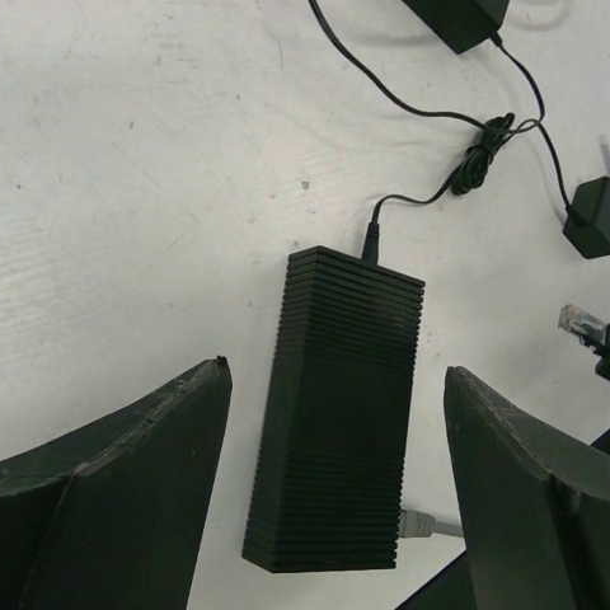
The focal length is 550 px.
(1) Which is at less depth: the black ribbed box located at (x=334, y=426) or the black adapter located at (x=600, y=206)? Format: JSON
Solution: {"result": "black ribbed box"}
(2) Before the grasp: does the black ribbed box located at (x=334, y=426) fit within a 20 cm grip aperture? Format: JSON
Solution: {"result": true}
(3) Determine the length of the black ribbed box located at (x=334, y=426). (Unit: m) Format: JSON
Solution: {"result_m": 0.138}
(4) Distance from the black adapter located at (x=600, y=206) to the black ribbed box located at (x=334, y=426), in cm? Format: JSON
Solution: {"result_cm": 26.9}
